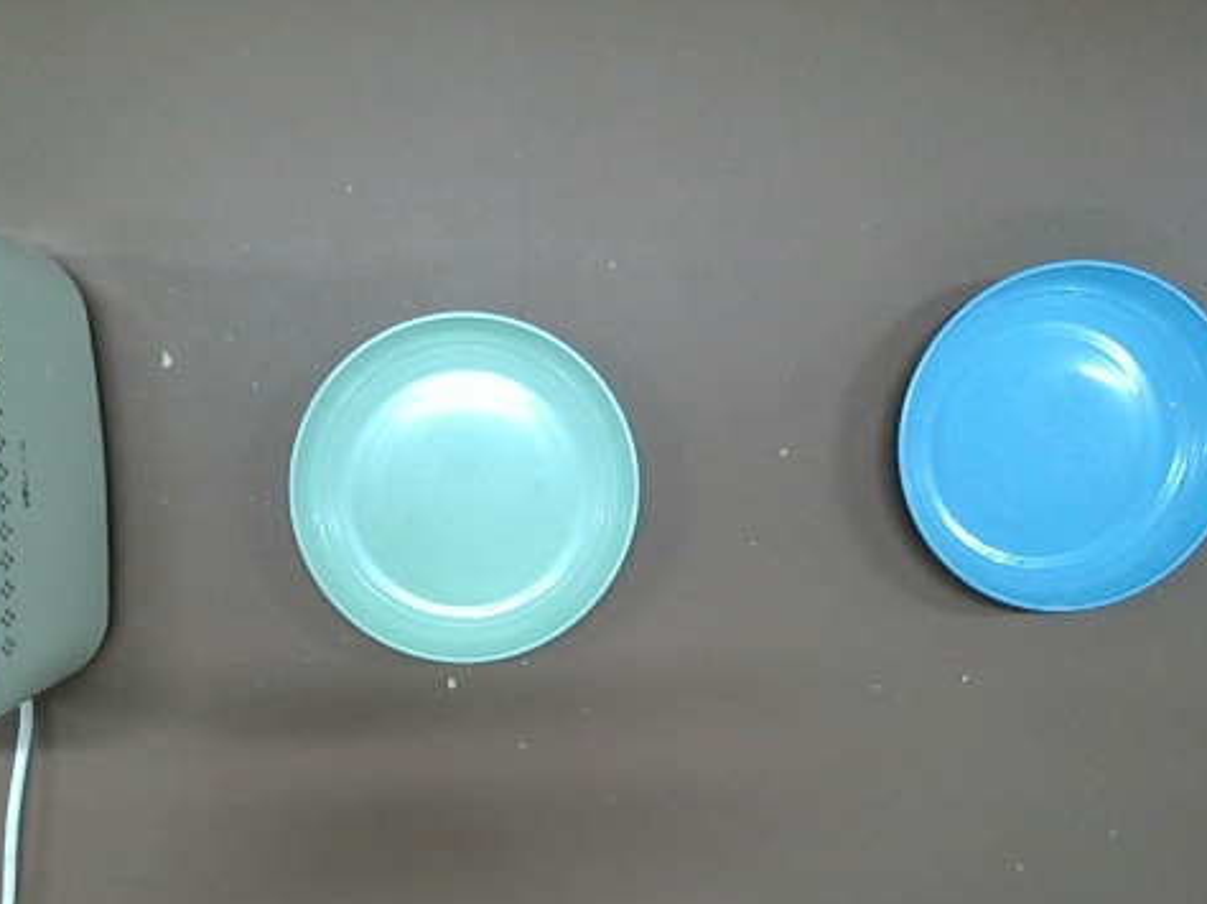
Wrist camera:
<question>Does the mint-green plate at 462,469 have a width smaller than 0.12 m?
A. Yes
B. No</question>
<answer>B. No</answer>
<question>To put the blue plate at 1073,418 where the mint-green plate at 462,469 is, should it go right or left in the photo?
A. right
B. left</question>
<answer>B. left</answer>
